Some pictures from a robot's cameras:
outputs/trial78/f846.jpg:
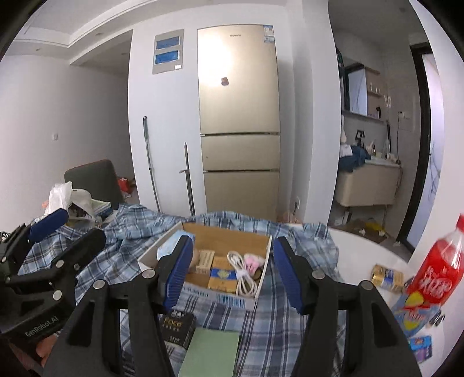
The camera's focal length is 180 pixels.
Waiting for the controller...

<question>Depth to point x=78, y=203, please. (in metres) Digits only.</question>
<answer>0.414</answer>
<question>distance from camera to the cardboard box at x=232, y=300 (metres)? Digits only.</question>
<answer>0.251</answer>
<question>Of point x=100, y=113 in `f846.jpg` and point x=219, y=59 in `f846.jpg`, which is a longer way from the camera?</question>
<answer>point x=100, y=113 in `f846.jpg`</answer>
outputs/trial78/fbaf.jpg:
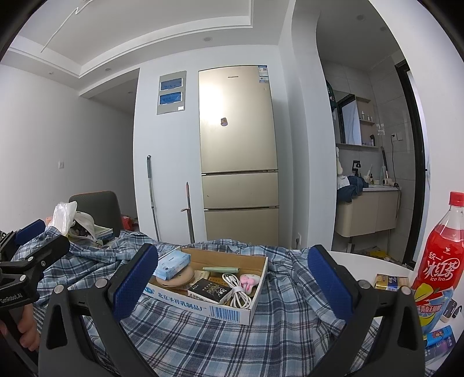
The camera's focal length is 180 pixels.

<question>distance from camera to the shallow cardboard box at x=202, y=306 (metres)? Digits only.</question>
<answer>0.243</answer>
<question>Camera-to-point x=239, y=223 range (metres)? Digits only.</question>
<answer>1.228</answer>
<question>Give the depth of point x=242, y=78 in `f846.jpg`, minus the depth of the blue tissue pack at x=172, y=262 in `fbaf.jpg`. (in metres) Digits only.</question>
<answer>0.638</answer>
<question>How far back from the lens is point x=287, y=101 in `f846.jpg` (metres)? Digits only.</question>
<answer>1.455</answer>
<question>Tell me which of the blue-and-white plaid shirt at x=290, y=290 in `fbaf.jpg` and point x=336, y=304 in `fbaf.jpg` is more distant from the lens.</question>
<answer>blue-and-white plaid shirt at x=290, y=290 in `fbaf.jpg`</answer>
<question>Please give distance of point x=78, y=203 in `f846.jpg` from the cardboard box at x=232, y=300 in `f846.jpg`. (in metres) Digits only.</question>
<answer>0.539</answer>
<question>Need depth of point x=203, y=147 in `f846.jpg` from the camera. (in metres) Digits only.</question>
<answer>1.154</answer>
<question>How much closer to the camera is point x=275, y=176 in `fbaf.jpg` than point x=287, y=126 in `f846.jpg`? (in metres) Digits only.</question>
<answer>0.366</answer>
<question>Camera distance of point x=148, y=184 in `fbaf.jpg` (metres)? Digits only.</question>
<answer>1.775</answer>
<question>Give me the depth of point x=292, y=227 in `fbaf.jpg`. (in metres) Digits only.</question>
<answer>1.716</answer>
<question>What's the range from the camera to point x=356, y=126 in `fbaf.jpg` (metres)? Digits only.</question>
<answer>1.519</answer>
